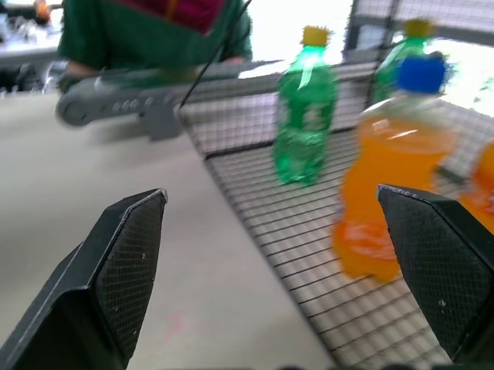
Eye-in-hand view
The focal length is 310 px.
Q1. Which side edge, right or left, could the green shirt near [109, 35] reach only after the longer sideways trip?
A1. right

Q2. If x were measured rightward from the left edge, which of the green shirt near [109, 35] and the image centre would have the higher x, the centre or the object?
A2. the centre

